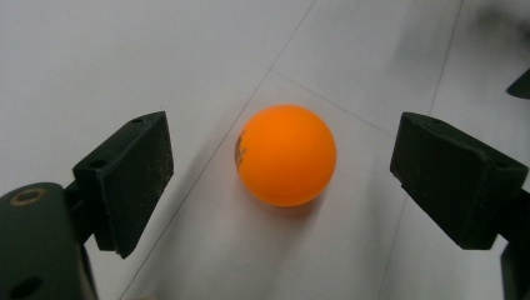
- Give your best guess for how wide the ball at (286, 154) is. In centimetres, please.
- 3.7 cm.
